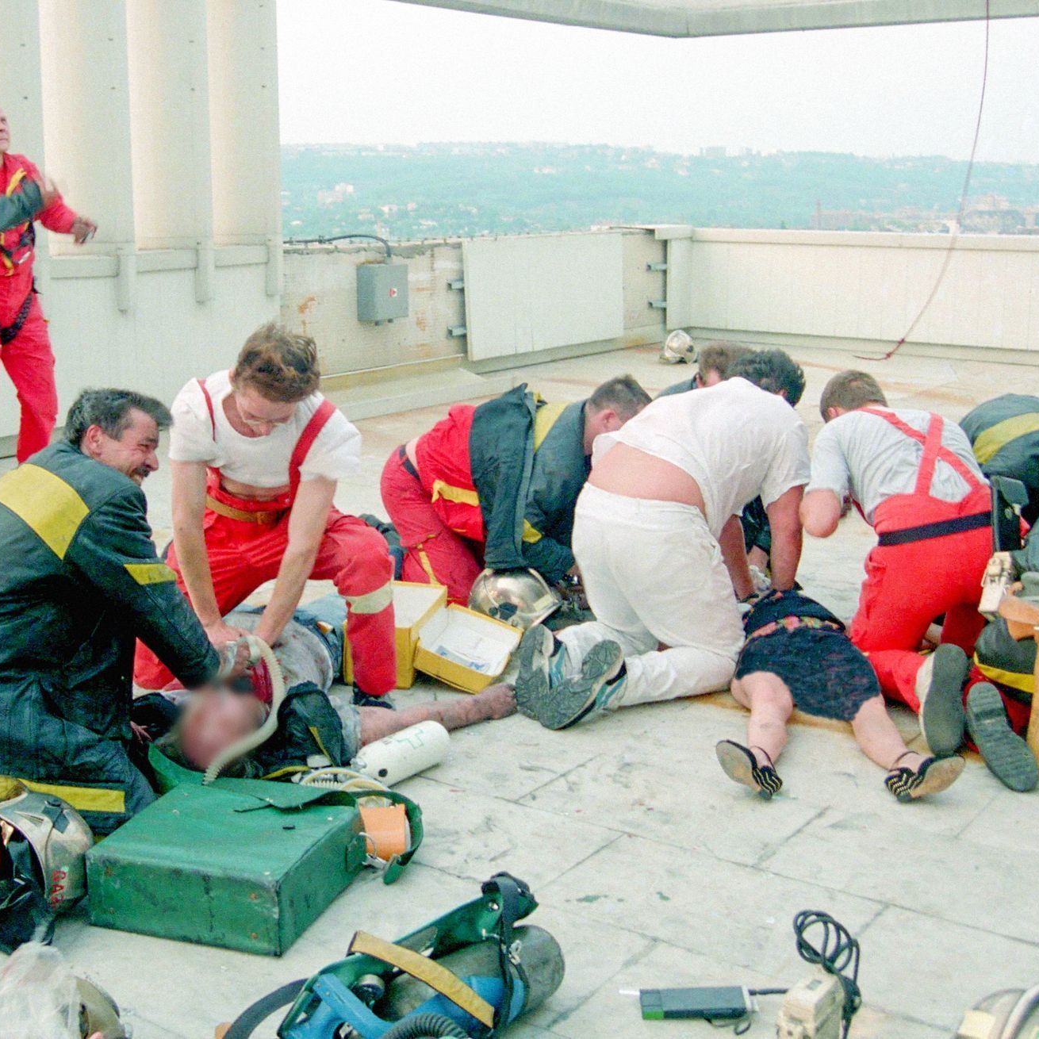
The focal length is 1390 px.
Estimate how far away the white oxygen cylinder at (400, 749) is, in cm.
384.2
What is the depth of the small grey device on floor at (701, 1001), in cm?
270.5
